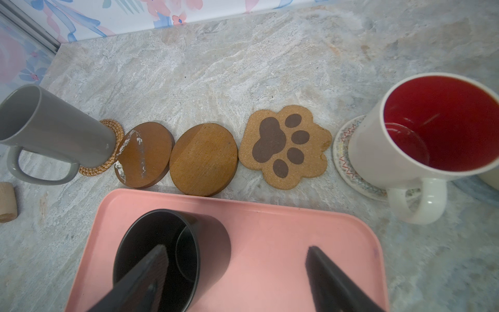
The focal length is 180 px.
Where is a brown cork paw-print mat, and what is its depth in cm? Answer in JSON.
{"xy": [286, 146], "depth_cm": 24.3}
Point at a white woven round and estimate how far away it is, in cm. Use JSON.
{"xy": [343, 159], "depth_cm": 22.0}
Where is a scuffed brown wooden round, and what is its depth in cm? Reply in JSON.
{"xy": [144, 155], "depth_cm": 28.8}
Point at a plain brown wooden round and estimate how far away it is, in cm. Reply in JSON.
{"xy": [203, 159], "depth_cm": 26.1}
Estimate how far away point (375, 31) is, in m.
0.28
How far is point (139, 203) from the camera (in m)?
0.27
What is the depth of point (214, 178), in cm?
24.8
